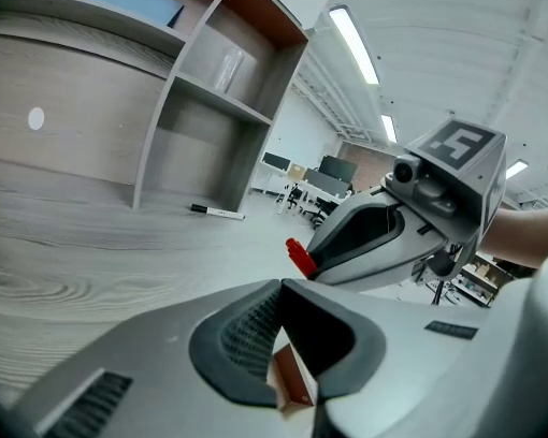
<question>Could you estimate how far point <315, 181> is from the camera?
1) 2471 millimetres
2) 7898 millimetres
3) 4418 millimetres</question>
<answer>1) 2471 millimetres</answer>
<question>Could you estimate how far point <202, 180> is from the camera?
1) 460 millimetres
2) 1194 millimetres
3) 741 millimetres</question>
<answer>1) 460 millimetres</answer>
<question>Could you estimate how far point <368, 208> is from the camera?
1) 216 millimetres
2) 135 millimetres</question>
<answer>2) 135 millimetres</answer>
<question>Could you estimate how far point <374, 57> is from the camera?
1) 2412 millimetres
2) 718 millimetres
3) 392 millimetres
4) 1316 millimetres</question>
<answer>4) 1316 millimetres</answer>
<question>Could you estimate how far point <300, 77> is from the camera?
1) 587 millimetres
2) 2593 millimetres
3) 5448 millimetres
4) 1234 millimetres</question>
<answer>2) 2593 millimetres</answer>
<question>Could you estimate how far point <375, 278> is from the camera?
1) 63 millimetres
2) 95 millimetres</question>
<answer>2) 95 millimetres</answer>
